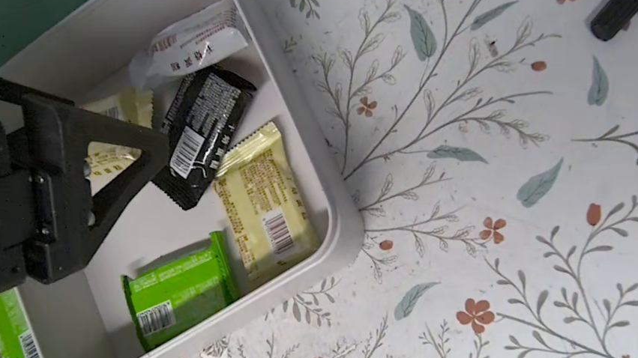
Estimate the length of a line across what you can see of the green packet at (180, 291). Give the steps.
Physical span ≈ 7.0 cm
Opposite edges: (132, 316), (230, 267)
Span in the image = √((230 − 132)² + (316 − 267)²) = 110 px
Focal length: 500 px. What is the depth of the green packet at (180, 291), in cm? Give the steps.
Depth = focal length × physical span ÷ span in the image = 500 × 7.0 ÷ 110 = 31.8 cm
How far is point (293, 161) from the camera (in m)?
0.32
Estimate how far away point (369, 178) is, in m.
0.31
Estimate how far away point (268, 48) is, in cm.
28.4
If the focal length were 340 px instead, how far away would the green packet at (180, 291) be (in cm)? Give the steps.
Depth = focal length × physical span ÷ span in the image = 340 × 7.0 ÷ 110 = 21.6 cm
